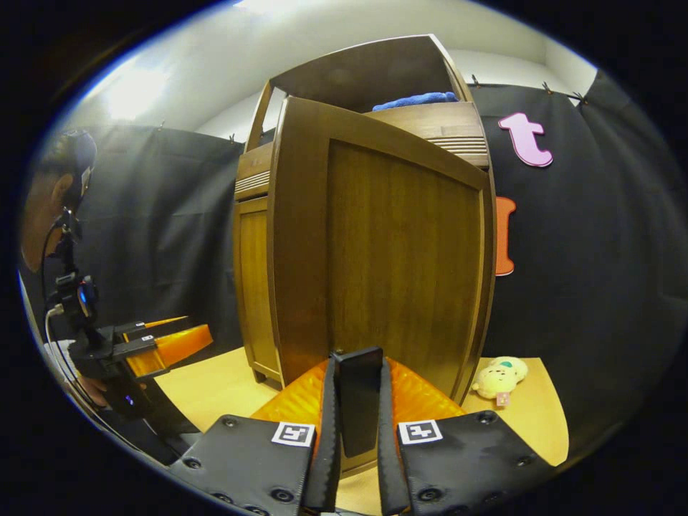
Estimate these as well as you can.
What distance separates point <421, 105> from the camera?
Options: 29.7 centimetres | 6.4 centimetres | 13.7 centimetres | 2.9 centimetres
29.7 centimetres
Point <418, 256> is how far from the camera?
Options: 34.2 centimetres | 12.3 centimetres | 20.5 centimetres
20.5 centimetres
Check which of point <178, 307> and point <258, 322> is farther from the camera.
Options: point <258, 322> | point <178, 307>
point <178, 307>
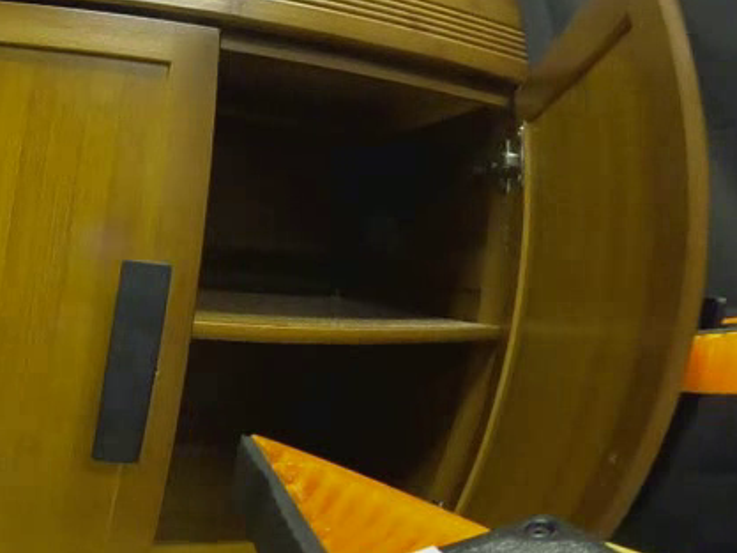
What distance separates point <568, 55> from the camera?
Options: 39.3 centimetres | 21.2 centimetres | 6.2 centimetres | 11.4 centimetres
39.3 centimetres
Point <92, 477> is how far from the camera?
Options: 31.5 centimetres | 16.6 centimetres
31.5 centimetres
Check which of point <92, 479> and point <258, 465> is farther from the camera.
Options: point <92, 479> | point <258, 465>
point <92, 479>
